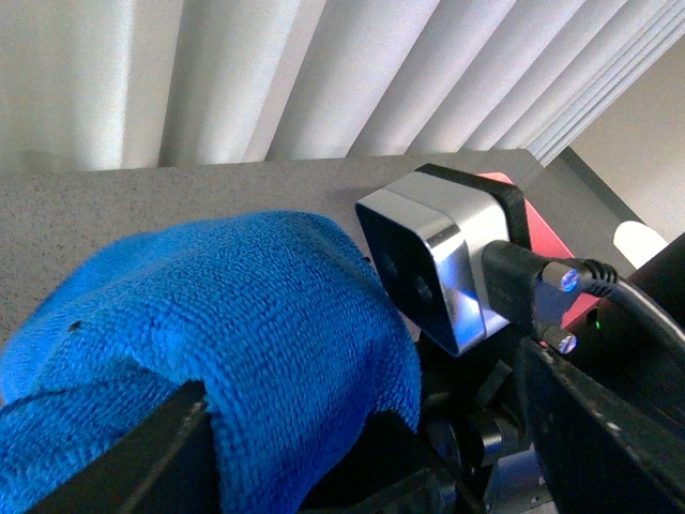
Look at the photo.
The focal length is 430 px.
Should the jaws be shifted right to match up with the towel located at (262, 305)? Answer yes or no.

no

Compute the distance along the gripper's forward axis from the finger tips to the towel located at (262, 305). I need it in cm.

0.5 cm

